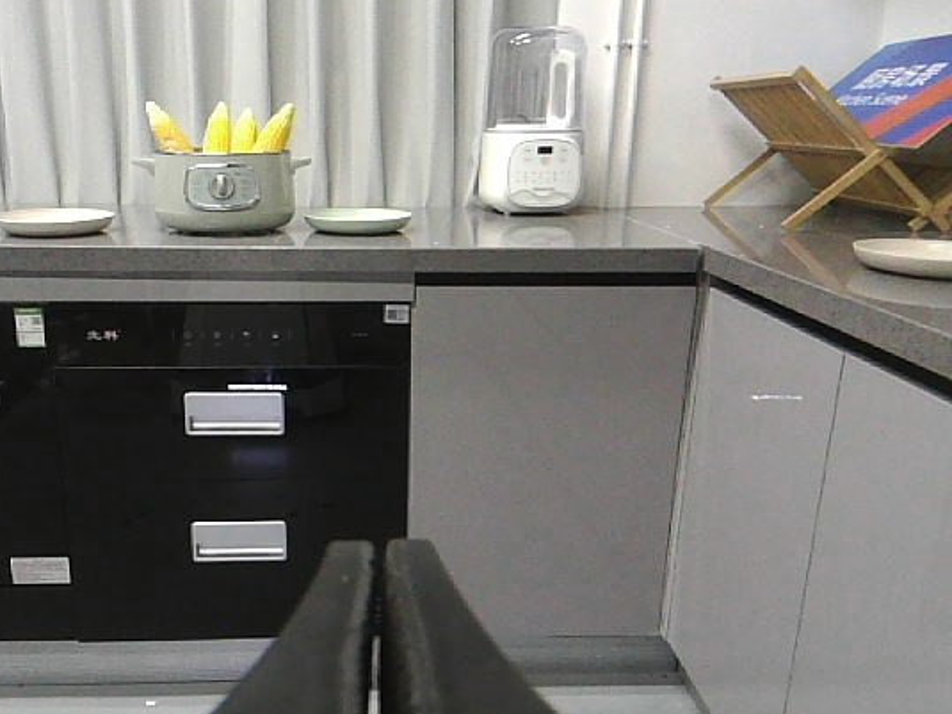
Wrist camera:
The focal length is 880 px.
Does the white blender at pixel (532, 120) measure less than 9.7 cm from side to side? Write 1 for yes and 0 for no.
0
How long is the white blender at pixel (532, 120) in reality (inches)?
14.1 in.
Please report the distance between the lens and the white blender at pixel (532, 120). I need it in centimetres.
181.1 cm.
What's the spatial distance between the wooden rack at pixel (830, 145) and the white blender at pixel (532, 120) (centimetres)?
55.0 cm.
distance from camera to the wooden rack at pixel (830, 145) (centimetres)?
158.7 cm.
